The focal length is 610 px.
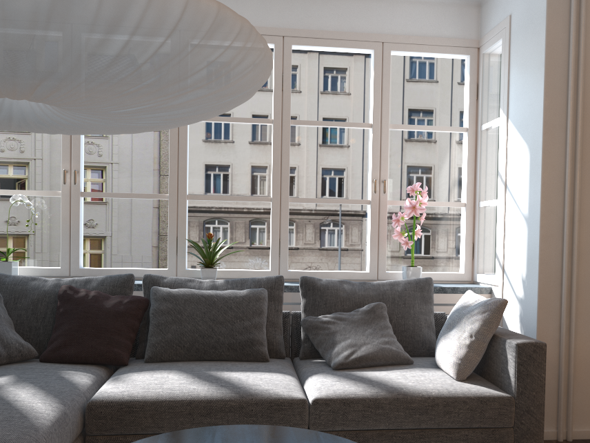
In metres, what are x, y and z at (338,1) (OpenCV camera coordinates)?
(0.30, -1.51, 4.26)

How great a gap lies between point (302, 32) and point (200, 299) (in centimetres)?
200

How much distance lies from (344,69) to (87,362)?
56.8 m

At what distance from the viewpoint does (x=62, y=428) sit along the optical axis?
2.31 metres

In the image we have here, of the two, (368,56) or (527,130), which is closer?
(527,130)

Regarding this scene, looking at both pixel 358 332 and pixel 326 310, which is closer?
pixel 358 332

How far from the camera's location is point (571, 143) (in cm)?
335

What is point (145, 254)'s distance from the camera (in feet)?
193

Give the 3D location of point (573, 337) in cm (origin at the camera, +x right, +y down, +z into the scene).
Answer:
(155, 65, 333)

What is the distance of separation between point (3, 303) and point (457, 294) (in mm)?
2721

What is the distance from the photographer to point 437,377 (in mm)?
2955

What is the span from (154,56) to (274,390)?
174 cm

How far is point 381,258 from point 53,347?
2.18 metres

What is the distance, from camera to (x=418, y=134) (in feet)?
176

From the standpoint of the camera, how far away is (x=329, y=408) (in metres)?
2.65

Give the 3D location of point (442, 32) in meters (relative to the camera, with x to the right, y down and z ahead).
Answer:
(1.03, -1.32, 4.32)

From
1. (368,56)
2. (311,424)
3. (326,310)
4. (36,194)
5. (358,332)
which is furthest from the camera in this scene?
(368,56)

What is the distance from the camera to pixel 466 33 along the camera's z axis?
4.34 m

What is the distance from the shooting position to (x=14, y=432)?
6.78 ft

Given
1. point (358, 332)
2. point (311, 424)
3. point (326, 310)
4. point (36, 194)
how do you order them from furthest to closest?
point (36, 194) → point (326, 310) → point (358, 332) → point (311, 424)

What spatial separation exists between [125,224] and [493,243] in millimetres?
40295

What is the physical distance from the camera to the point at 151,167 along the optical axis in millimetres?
59226

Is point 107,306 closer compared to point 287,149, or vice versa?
point 107,306
